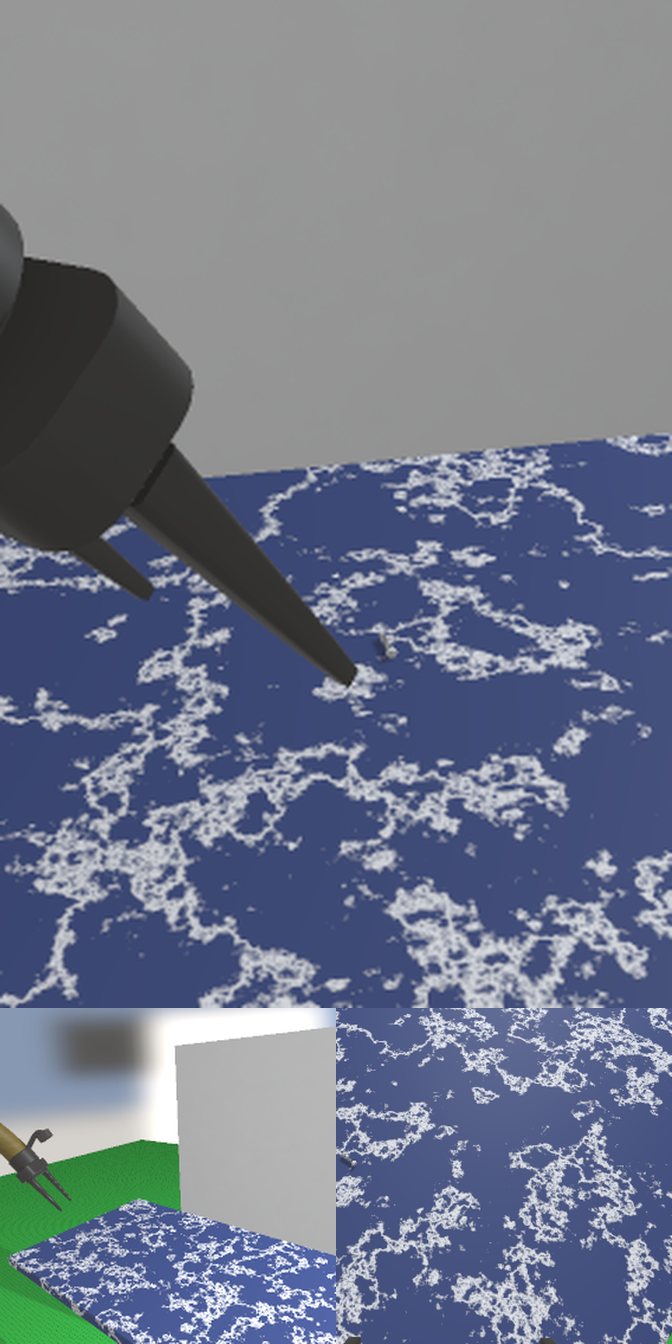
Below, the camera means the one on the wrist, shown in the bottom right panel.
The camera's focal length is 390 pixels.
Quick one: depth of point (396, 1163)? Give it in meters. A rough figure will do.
0.38

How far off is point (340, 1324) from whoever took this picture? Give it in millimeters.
296

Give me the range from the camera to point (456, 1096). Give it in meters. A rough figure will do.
0.44

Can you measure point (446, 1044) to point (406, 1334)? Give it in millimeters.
345

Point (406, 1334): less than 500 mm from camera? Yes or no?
yes

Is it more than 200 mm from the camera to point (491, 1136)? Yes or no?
yes

